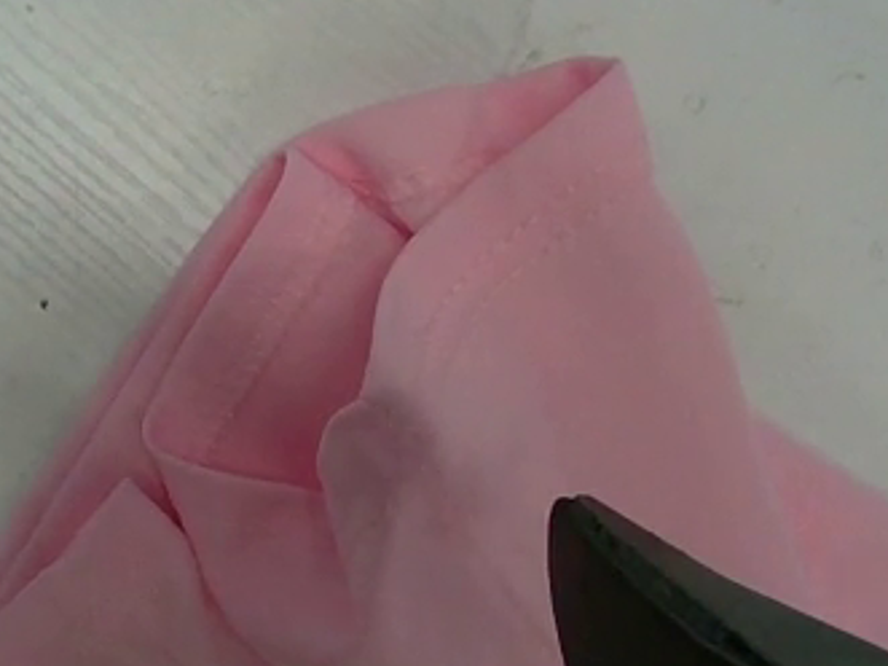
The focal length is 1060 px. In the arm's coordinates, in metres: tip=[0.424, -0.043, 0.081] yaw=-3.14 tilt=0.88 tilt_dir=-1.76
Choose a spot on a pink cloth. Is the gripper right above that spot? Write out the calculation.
Pink cloth: at (438, 328)
Going straight down, the gripper lands at: (218, 476)
Gap right in the image ~ 0.041 m
Gap up in the image ~ 0.029 m
Image right, in the arm's axes = (cos(yaw), sin(yaw)) = (cos(-3.14), sin(-3.14)) = (-1.000, -0.002)
Image up, in the arm's axes = (-sin(yaw), cos(yaw)) = (0.002, -1.000)
Move = gap right * image right + gap up * image up = 0.041 * (-1.000, -0.002) + 0.029 * (0.002, -1.000) = (-0.041, -0.029) m
New position = tip + move = (0.424, -0.043) + (-0.041, -0.029) = (0.383, -0.072) m
Distance to move = sqrt((-0.041)**2 + (-0.029)**2) = 0.050 m
Lined up (within 0.02 m)? 0.050 >= 0.02, so no
